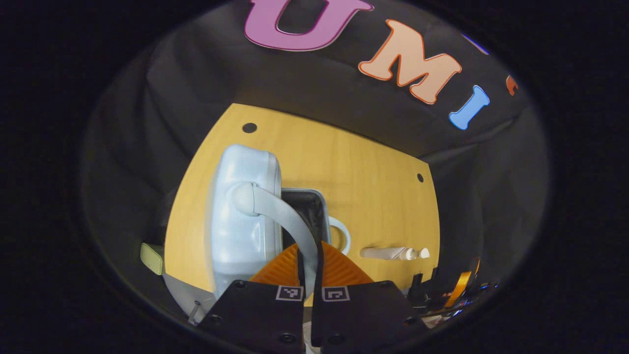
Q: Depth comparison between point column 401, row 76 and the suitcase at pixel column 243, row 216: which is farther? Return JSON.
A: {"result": "point column 401, row 76"}
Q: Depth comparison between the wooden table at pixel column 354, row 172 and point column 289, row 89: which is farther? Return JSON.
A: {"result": "wooden table at pixel column 354, row 172"}
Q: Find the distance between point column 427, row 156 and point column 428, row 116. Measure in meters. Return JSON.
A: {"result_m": 0.347}
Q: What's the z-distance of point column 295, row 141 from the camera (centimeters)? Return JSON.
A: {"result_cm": 56.6}
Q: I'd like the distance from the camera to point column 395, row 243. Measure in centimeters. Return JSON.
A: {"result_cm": 50.0}
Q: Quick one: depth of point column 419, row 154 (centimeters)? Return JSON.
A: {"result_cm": 72.0}
